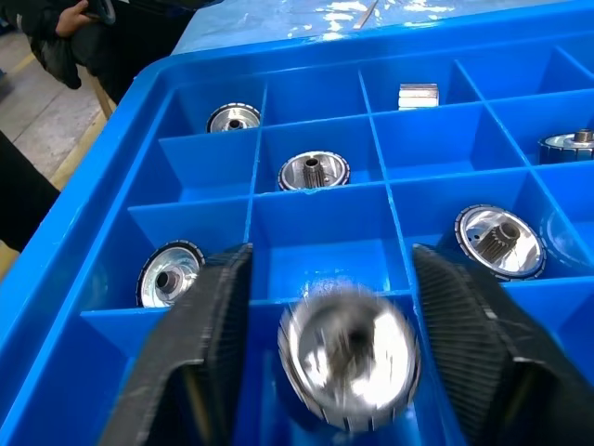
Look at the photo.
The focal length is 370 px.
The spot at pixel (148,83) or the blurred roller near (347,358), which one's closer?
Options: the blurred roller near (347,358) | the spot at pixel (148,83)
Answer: the blurred roller near (347,358)
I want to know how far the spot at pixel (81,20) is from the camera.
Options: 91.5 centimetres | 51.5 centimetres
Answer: 91.5 centimetres
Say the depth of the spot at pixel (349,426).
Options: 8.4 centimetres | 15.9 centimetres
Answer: 8.4 centimetres
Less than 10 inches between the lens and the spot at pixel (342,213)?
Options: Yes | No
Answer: Yes
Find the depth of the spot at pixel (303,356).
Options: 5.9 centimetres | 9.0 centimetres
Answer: 9.0 centimetres
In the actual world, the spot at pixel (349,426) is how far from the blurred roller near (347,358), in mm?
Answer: 15 millimetres.
